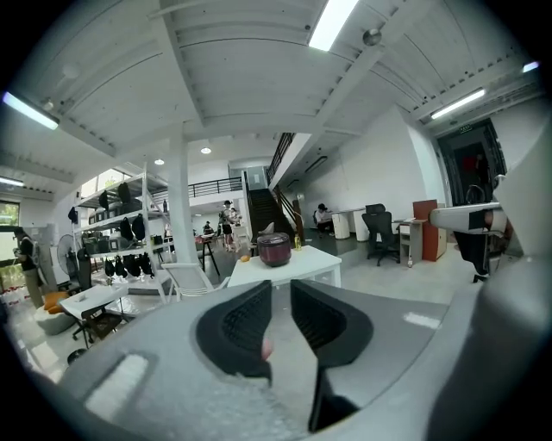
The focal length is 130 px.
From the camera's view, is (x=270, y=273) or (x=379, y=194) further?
(x=379, y=194)

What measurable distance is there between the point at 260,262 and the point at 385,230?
2005 millimetres

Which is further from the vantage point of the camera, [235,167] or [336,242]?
[235,167]

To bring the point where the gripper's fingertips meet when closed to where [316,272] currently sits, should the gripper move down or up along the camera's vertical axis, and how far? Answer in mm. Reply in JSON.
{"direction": "down", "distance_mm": 325}

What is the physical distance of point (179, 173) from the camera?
4.948 ft

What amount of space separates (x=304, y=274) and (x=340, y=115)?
278.2cm

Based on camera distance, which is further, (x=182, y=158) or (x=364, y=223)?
(x=364, y=223)

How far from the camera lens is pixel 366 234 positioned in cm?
253.4

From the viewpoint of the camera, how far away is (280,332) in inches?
40.92

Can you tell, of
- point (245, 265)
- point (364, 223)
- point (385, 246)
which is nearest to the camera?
point (245, 265)

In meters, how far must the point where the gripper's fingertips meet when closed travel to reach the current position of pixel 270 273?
0.816

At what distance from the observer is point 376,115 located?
6.084ft

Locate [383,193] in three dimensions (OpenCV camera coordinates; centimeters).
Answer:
(222.1, -49.7, 227.1)

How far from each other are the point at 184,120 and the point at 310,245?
3.744 m

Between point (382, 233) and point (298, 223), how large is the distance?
7.872 ft

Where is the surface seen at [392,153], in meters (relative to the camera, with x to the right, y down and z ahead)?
(2.178, -1.210, 1.853)

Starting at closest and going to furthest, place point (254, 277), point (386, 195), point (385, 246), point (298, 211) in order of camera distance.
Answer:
point (254, 277), point (385, 246), point (386, 195), point (298, 211)

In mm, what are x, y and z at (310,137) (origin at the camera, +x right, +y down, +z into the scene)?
(673, -1624, 2358)

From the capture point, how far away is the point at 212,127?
1.639 m

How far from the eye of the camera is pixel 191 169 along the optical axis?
6.431 m

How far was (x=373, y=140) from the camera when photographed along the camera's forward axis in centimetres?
216.9

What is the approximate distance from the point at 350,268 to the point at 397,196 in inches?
65.30

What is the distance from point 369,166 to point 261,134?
21.745 ft

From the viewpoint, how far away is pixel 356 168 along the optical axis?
2.836 metres

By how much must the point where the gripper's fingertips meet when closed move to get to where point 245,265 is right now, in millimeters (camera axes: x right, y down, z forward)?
(-293, 377, 971)

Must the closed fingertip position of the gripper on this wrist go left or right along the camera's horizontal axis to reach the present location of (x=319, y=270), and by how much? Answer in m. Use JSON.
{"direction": "right", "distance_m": 0.276}

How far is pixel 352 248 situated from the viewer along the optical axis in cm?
233.0
